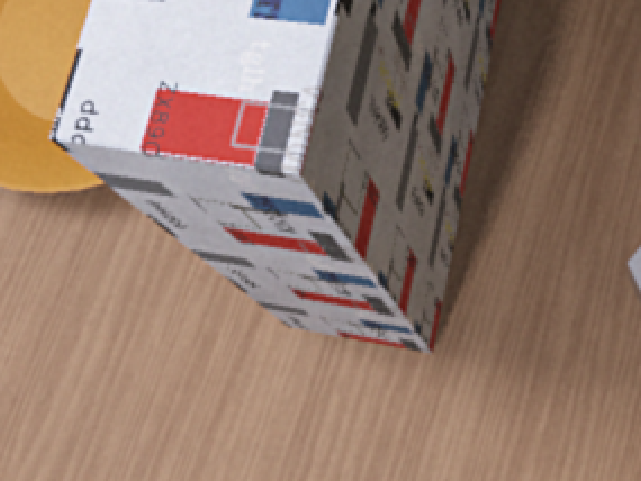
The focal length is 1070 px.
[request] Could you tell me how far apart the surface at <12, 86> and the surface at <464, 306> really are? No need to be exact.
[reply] 230 mm.
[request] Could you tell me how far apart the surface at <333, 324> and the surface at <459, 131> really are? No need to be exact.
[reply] 86 mm.
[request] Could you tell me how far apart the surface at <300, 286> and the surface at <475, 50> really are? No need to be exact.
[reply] 127 mm.
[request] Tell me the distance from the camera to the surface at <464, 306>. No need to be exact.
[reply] 417 mm.
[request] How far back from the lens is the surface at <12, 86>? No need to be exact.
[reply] 489 mm.
